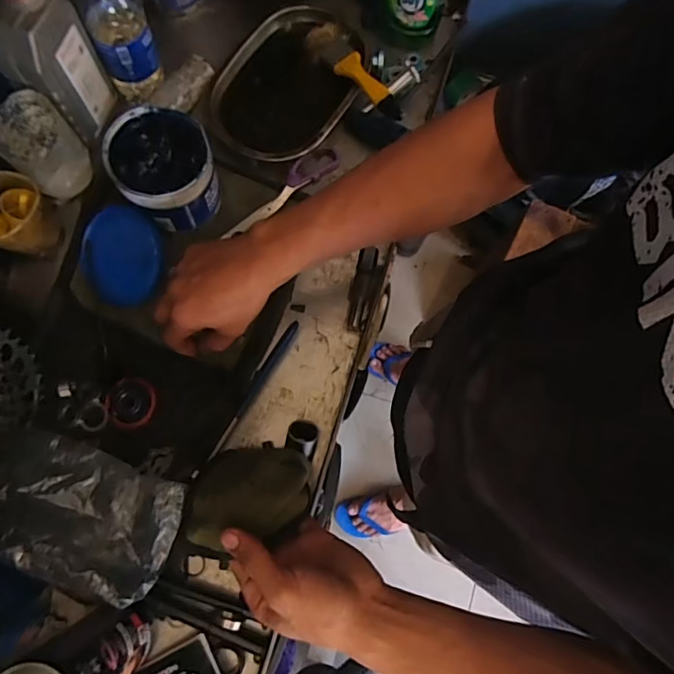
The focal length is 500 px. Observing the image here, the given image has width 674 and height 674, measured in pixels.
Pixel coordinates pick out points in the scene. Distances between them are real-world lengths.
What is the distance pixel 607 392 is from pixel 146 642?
1.438ft

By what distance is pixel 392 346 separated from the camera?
138.5 cm

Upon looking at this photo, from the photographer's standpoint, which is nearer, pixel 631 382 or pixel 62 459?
pixel 631 382

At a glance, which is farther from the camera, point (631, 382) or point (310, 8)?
point (310, 8)

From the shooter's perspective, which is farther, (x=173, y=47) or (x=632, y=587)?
(x=173, y=47)

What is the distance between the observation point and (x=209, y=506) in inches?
15.91

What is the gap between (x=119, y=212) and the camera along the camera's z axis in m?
0.529

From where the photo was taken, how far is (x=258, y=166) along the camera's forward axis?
576 mm

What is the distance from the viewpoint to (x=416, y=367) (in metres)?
0.518

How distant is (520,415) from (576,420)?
5.9 cm

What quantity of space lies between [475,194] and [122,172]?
1.198ft

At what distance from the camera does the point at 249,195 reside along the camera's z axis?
0.580 m

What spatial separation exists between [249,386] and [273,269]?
0.146 metres

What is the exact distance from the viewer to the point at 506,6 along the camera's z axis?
1043 mm

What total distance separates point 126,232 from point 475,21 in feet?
3.137

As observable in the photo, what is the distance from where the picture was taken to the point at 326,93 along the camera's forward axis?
60.4 centimetres

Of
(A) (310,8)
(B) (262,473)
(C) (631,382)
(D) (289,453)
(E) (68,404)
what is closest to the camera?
(C) (631,382)

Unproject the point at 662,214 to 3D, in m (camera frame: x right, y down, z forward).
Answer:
(0.149, -0.056, 0.227)

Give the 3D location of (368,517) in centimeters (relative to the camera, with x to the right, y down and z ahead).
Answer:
(8.0, 46.5, 127.8)

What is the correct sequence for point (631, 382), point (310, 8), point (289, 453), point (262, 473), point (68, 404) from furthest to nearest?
point (310, 8)
point (68, 404)
point (289, 453)
point (262, 473)
point (631, 382)

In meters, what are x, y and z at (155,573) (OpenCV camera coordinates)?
(-0.170, 0.222, 0.464)

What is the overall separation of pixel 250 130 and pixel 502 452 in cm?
44.9

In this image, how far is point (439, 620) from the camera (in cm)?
36.8
